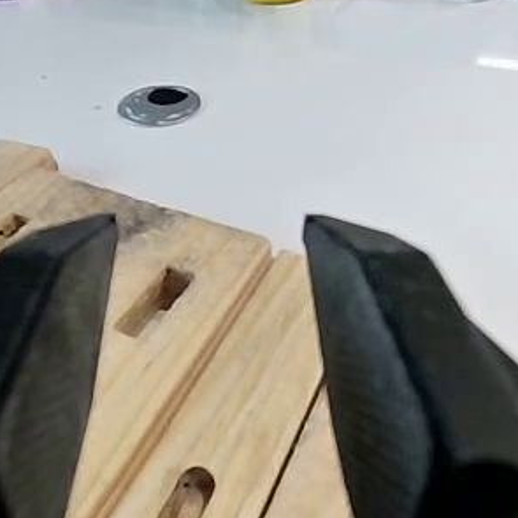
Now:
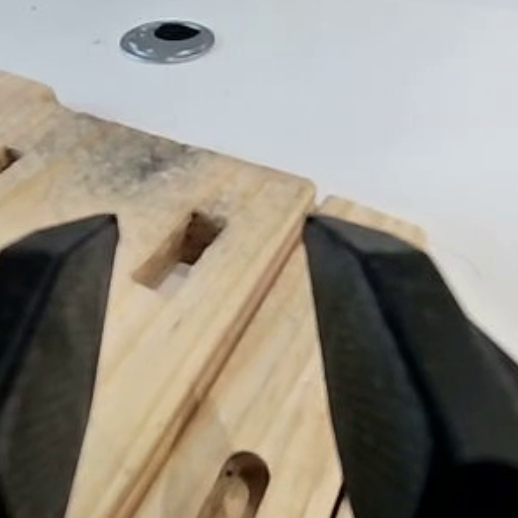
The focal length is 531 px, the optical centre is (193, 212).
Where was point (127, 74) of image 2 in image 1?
[122, 138]
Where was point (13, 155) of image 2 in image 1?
[20, 220]
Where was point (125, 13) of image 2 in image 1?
[123, 78]
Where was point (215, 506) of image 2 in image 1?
[174, 510]
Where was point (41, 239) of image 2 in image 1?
on the gripper
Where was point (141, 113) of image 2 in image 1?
[133, 174]
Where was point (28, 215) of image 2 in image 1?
hidden
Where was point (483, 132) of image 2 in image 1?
[431, 185]
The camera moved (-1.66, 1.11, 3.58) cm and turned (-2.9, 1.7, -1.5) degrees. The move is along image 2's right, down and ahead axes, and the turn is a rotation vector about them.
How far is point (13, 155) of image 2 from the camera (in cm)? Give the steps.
Match in image 1: (20, 220)
Lens distortion: small
Corrected for the turn = (20, 220) rotated by (2.9, -1.7, 1.5) degrees = (2, 188)
Shift in y = 188 − 155 = 33 px
Pixels from centre = 188 − 212 = -24 px
Depth = (focal length × move down − pixels from centre × move ahead) / shift = (531 × 1.11 − (-24) × 3.58) / 33 = (589.41 − (-85.92)) / 33 = 675.33 / 33 = 20.5 cm
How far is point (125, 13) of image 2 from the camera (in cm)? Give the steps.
Match in image 1: (123, 78)
Lens distortion: small
Corrected for the turn = (123, 78) rotated by (2.9, -1.7, 1.5) degrees = (110, 46)
Shift in y = 46 − 13 = 33 px
Pixels from centre = 46 − 212 = -166 px
Depth = (focal length × move down − pixels from centre × move ahead) / shift = (531 × 1.11 − (-166) × 3.58) / 33 = (589.41 − (-594.28)) / 33 = 1183.69 / 33 = 35.9 cm
